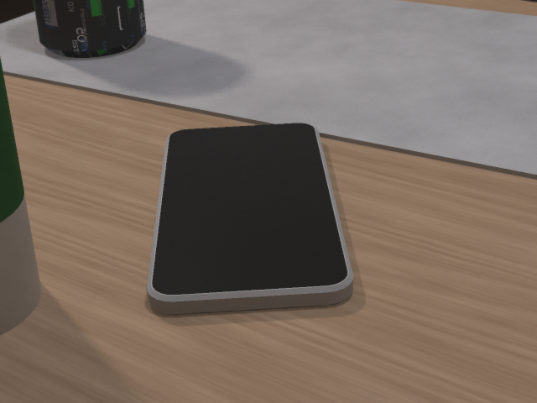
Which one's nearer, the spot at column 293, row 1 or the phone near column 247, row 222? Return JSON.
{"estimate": "phone near column 247, row 222"}
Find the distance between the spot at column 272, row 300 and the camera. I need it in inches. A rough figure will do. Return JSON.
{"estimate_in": 13}
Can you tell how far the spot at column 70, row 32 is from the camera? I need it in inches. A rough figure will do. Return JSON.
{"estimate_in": 22}
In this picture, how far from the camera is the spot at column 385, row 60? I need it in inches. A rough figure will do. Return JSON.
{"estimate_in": 22}
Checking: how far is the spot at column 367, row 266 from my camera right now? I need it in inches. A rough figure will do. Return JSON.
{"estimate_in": 14}
